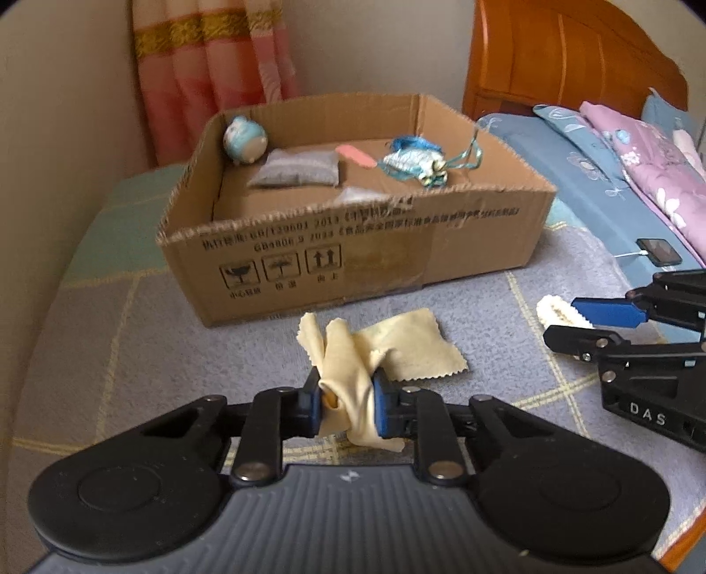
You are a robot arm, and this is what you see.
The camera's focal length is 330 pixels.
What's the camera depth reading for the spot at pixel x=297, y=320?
8.4 inches.

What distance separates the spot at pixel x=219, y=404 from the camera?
About 3.5 inches from the camera.

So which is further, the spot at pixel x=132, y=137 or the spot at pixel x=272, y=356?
The spot at pixel x=132, y=137, I'd say.

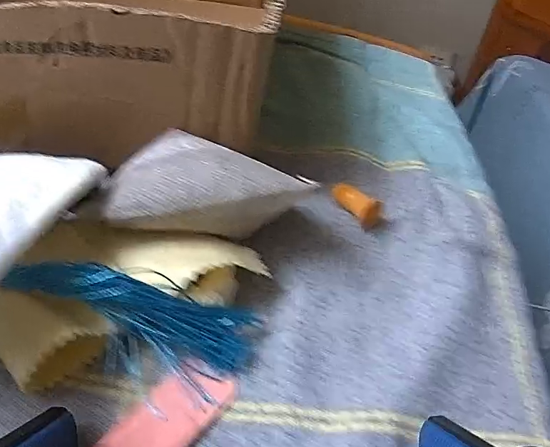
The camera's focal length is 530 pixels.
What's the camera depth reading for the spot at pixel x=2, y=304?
6.0 inches.

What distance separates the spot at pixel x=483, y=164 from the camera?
About 36.6 inches from the camera.

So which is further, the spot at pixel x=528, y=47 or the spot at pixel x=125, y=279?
The spot at pixel x=528, y=47, I'd say.

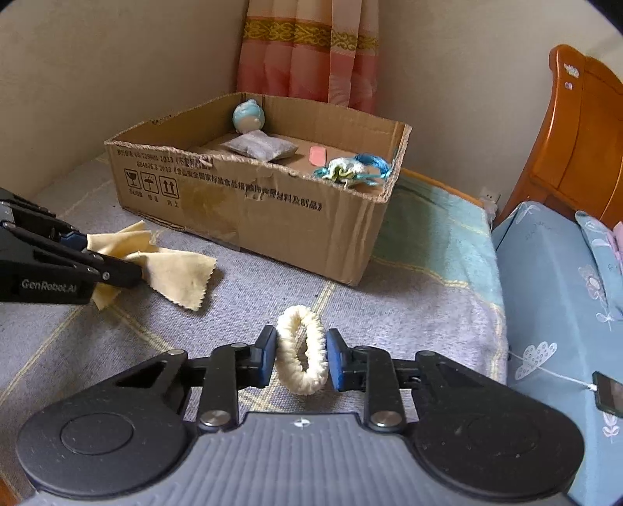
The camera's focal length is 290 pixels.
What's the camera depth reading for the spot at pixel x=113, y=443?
1.6 inches.

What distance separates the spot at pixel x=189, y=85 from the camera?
About 19.8 inches from the camera.

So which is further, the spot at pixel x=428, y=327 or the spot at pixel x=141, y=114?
The spot at pixel x=141, y=114, I'd say.

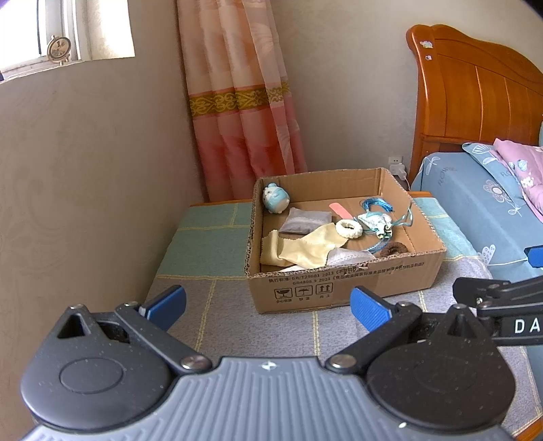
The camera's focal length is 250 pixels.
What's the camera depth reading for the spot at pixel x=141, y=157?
16.5 inches.

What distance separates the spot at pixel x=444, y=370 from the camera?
About 1.8 inches from the camera.

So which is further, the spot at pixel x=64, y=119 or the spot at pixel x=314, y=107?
The spot at pixel x=314, y=107, I'd say.

